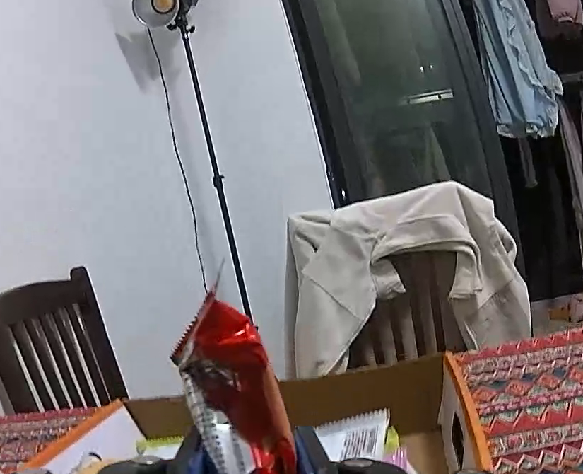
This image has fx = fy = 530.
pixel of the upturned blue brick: Not in frame
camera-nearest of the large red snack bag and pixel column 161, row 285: The large red snack bag
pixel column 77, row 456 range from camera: 0.40 meters
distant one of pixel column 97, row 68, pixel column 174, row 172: Pixel column 174, row 172
